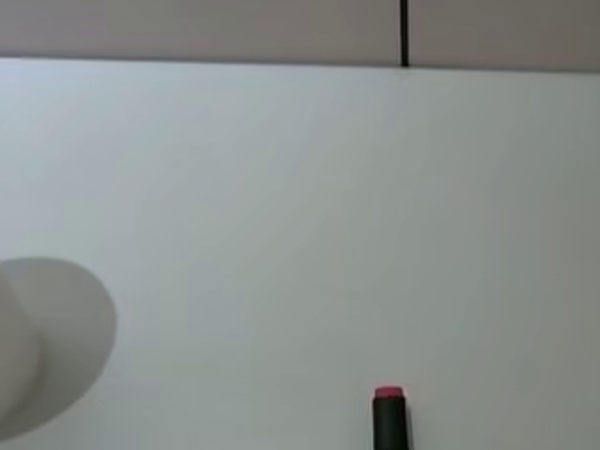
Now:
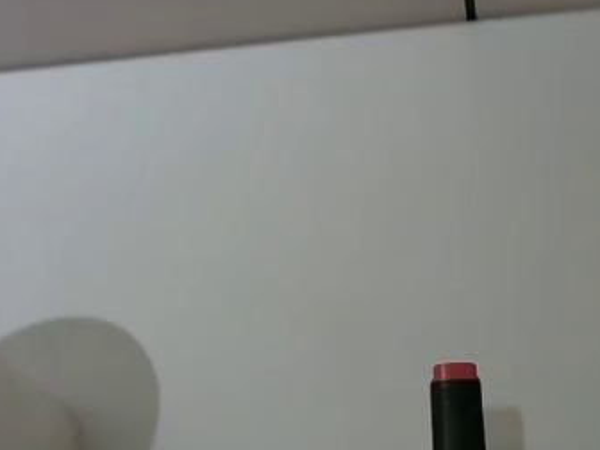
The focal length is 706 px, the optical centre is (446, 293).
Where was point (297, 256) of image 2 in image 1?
[245, 227]
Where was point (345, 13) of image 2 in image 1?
[304, 48]
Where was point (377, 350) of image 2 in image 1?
[304, 304]
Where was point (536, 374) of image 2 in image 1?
[429, 331]
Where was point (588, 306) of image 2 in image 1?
[474, 285]
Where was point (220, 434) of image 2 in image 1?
[166, 358]
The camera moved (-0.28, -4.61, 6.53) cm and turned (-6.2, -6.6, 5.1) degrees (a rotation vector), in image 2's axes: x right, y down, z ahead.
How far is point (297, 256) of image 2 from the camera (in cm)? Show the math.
Match in image 1: (245, 227)
Lens distortion: small
Without the rotation = (245, 227) rotated by (6.2, 6.6, -5.1) degrees = (320, 166)
Disparity in y = 166 - 256 = -90 px
Pixels from centre = 166 - 293 = -127 px
Depth = (focal length × move down - pixels from centre × move ahead) / disparity = (706 × (-4.61) - (-127) × 6.53) / (-90) = (-3254.66 - (-829.31)) / (-90) = -2425.35 / (-90) = 26.9 cm
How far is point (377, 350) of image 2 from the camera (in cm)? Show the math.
Match in image 1: (304, 304)
Lens distortion: small
Without the rotation = (304, 304) rotated by (6.2, 6.6, -5.1) degrees = (385, 237)
Disparity in y = 237 - 350 = -113 px
Pixels from centre = 237 - 293 = -56 px
Depth = (focal length × move down - pixels from centre × move ahead) / disparity = (706 × (-4.61) - (-56) × 6.53) / (-113) = (-3254.66 - (-365.68)) / (-113) = -2888.98 / (-113) = 25.6 cm
